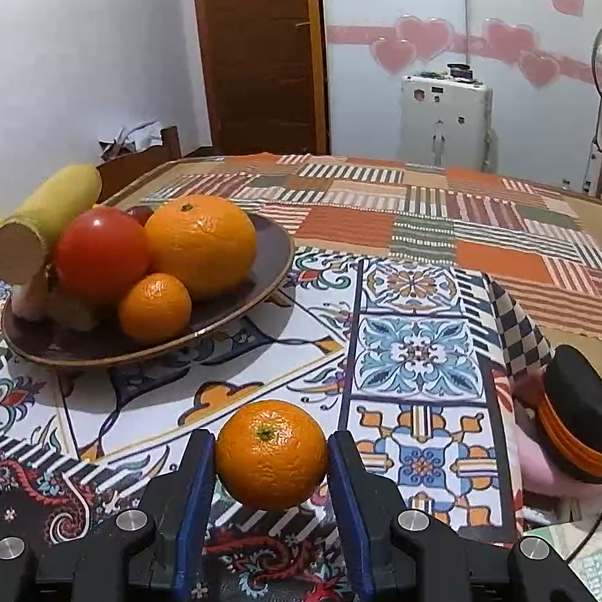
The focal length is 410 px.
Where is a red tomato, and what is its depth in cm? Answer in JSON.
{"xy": [100, 256], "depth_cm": 17.6}
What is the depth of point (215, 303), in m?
0.23
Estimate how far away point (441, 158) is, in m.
1.46
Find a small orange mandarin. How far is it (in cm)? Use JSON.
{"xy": [270, 447], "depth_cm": 10.8}
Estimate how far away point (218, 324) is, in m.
0.19
